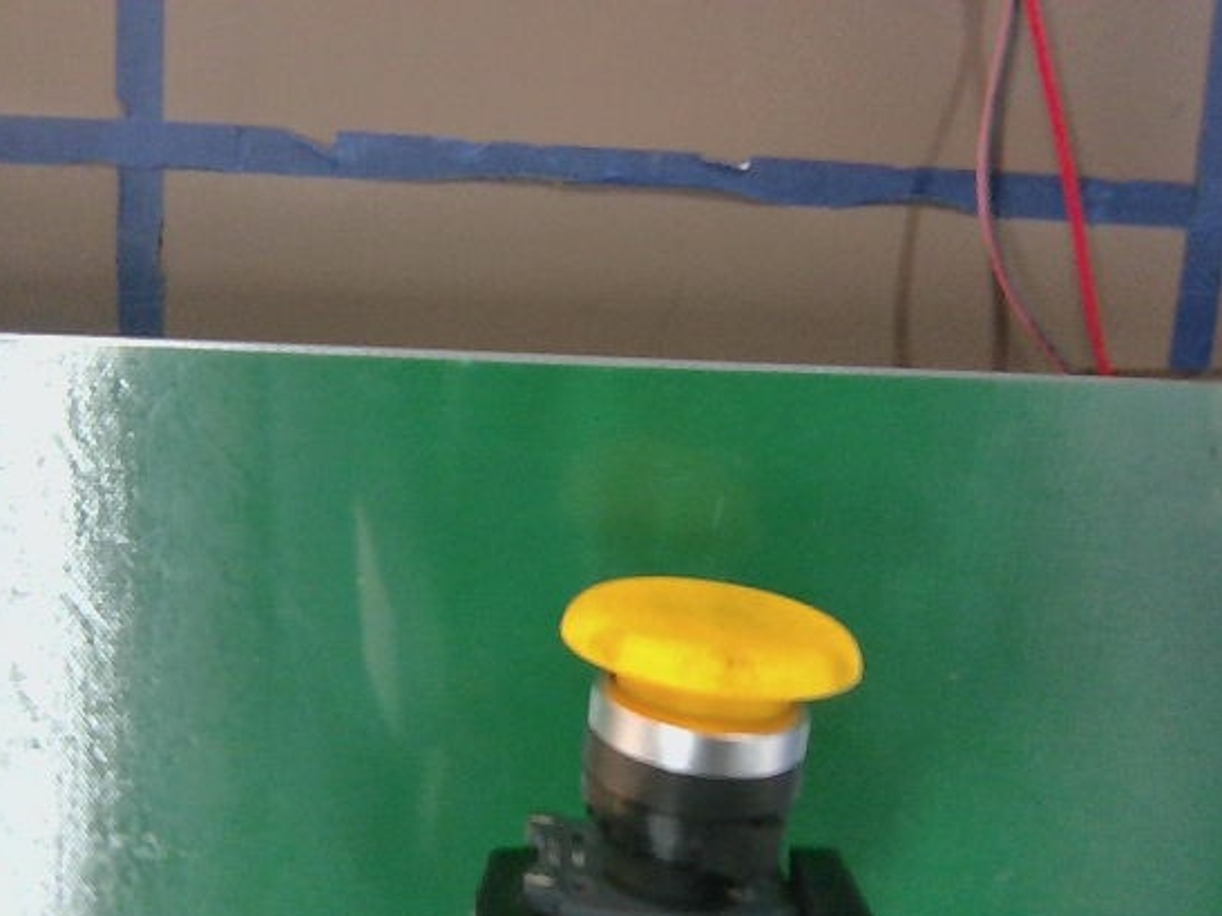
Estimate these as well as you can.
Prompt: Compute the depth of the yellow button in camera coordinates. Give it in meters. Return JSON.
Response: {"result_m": 0.139}

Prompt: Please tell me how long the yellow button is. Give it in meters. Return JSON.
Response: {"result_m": 0.042}

